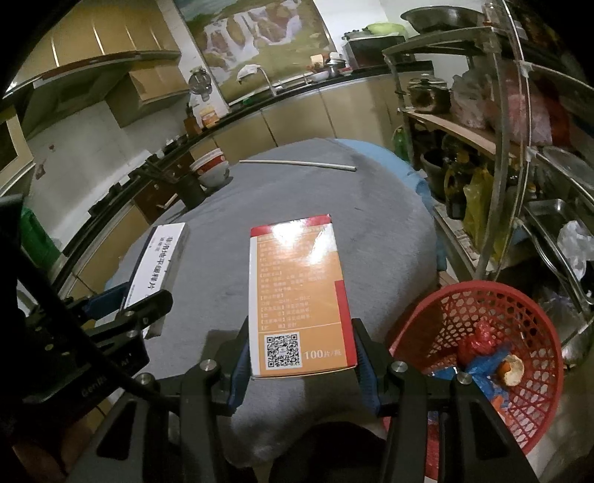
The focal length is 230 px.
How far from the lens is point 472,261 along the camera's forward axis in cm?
60.0

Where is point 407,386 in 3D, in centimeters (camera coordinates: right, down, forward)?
(3.7, 4.3, 6.4)

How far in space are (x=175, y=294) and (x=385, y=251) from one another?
33.8 centimetres

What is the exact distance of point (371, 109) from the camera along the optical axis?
1256mm

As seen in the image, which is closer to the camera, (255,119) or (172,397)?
(172,397)

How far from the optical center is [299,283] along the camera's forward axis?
106mm

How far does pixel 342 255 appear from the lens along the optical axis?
273mm

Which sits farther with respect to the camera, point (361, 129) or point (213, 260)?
point (361, 129)

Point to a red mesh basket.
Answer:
[527, 308]

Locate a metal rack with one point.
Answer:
(520, 149)

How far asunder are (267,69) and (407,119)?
1462mm

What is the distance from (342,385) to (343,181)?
0.343 m

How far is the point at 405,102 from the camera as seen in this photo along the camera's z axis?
30.23 inches

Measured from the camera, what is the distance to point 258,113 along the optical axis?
1.335 m

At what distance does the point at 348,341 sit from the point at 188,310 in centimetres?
29.0

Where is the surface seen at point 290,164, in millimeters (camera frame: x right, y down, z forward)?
(-26, -257, 570)

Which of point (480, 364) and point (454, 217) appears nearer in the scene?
point (480, 364)

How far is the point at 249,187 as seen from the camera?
552mm

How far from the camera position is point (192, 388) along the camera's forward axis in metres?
0.063
